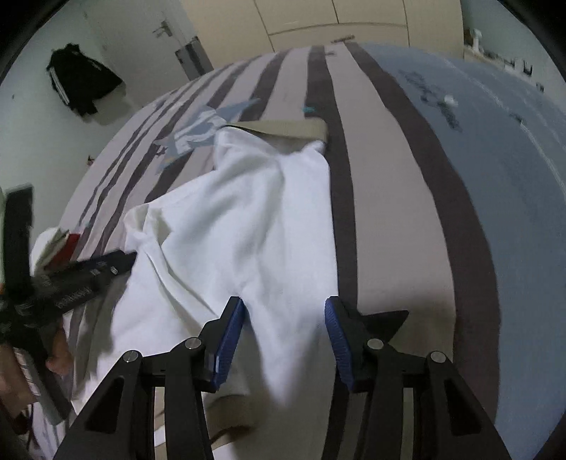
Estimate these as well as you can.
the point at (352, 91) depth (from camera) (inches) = 9
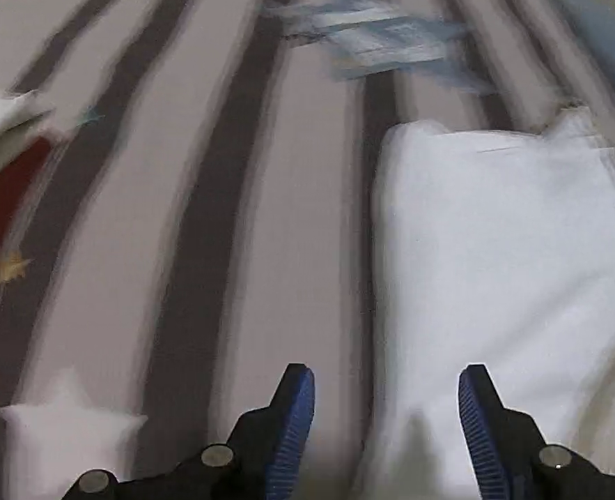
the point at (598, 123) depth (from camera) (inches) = 12
